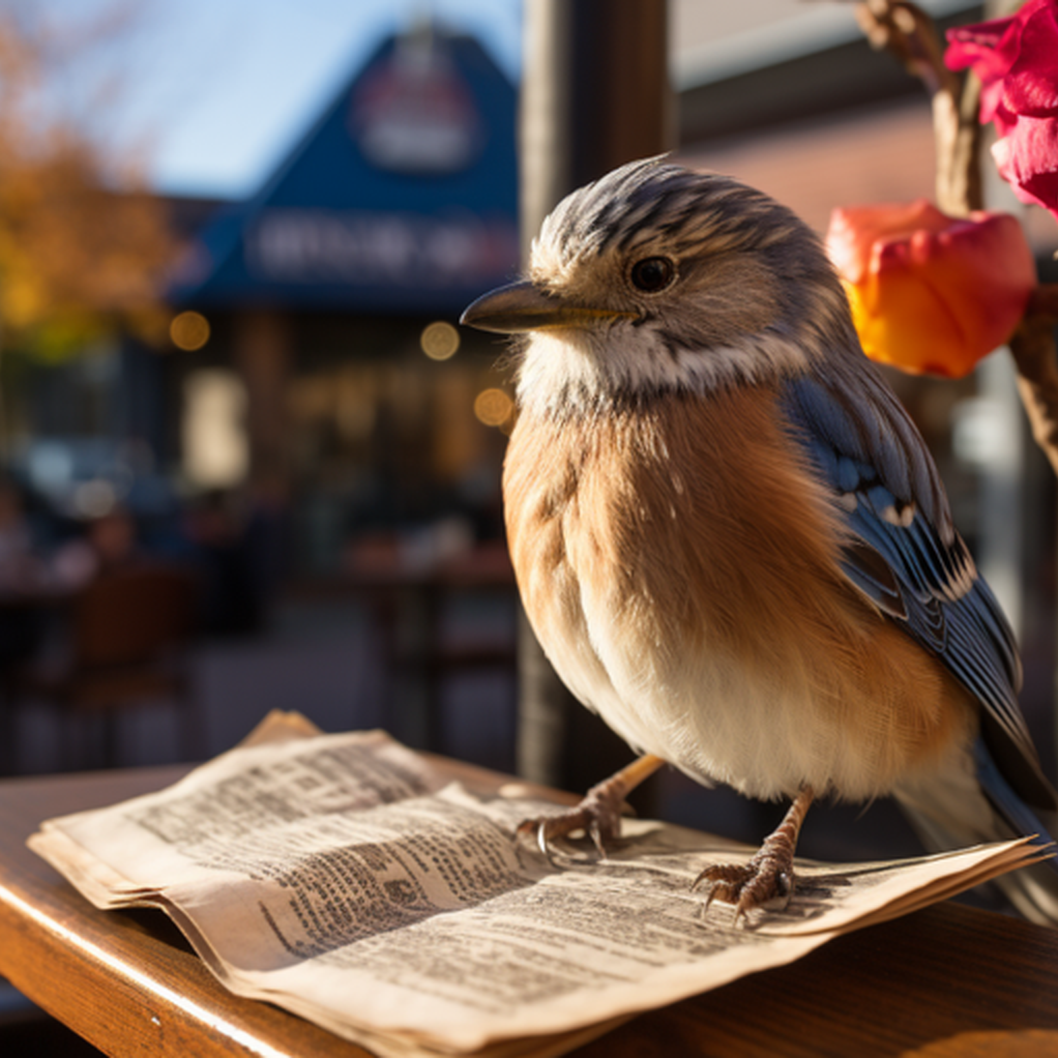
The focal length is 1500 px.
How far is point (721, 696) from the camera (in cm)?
20.1
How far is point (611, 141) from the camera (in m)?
0.283
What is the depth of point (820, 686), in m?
0.200
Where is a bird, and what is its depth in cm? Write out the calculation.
Pixel: (754, 537)
Opposite edges: (562, 201), (1046, 922)
Span in the image = √((1046 - 562)² + (922 - 201)²) = 868 px
Real span ≈ 12.2 cm
Distance = focal length × real span / span in the image = 1500 × 12.2 / 868 = 21.1 cm
